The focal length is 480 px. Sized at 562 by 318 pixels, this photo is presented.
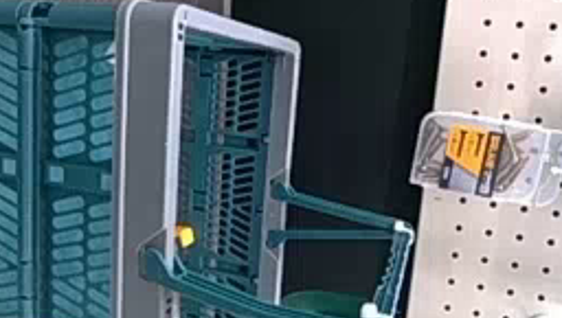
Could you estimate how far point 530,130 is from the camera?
36.6 cm

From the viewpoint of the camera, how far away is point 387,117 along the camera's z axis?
531 mm

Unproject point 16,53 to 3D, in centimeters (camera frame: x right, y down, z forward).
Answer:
(-13.8, -5.6, 25.7)

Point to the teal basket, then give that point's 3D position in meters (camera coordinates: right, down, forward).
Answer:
[145,161], at (-0.065, 0.001, 0.236)

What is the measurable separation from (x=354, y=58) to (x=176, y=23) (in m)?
0.342

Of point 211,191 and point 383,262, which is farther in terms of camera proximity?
point 383,262

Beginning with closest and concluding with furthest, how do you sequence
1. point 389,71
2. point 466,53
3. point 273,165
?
1. point 273,165
2. point 466,53
3. point 389,71

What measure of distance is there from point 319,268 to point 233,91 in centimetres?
27.3

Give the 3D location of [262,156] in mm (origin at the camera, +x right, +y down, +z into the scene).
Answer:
(-16, -2, 425)

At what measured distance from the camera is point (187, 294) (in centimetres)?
23.3

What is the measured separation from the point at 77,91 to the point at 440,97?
0.345 m

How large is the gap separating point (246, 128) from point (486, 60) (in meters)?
0.241

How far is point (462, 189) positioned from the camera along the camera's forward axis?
0.383m

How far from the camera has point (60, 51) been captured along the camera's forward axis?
0.252m

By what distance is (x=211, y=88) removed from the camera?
1.441 feet

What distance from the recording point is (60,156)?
0.260 metres

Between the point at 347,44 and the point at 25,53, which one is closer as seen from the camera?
the point at 25,53

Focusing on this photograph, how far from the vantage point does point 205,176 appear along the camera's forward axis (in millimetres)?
451
